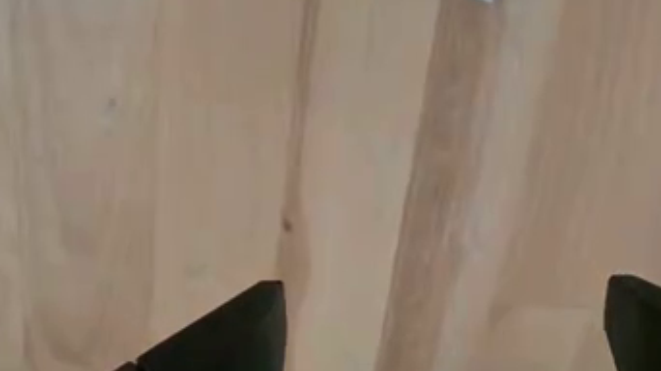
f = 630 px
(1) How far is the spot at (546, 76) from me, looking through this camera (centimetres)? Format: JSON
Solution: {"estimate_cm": 22.7}
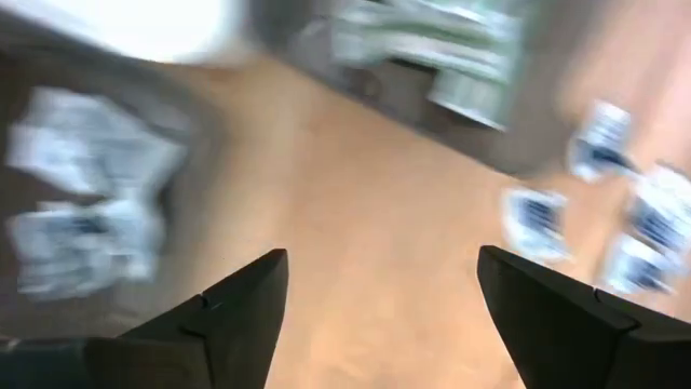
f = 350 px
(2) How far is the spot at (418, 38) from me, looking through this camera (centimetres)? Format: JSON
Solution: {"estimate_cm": 18.0}
